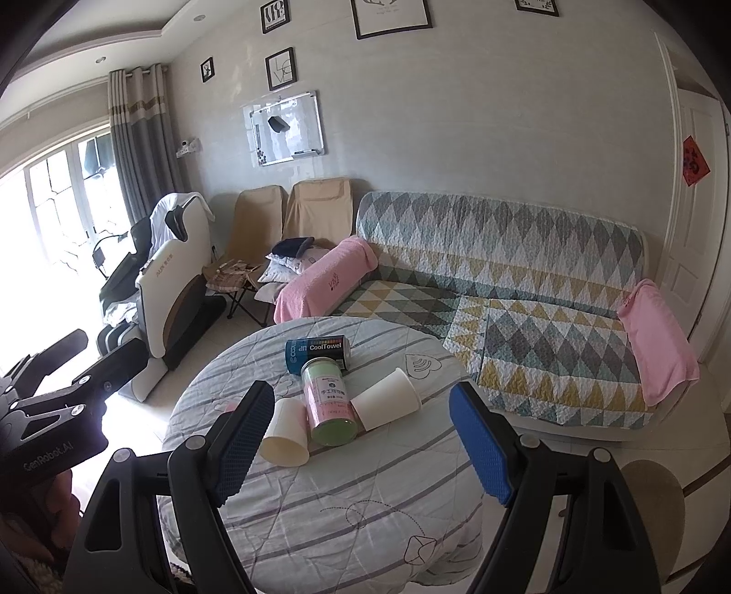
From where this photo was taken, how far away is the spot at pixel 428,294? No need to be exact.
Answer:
1.36m
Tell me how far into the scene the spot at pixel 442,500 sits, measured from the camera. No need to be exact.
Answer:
0.29m
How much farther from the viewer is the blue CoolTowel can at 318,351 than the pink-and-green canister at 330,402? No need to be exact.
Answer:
0.11m
